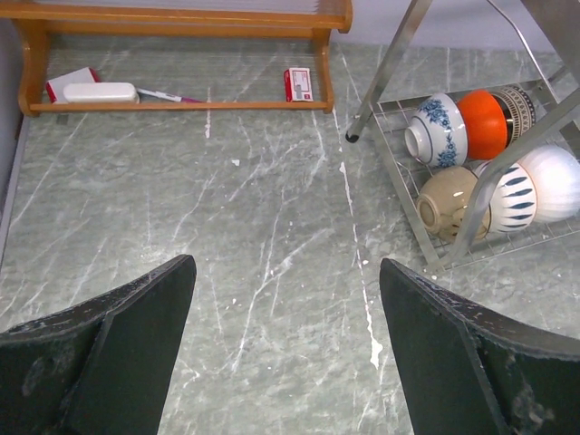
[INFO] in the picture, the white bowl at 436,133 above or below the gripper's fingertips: Above.
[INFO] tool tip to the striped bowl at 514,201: 44 centimetres.
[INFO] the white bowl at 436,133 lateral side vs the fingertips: Right.
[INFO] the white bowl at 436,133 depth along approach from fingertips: 34 centimetres.
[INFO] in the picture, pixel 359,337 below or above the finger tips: Below.
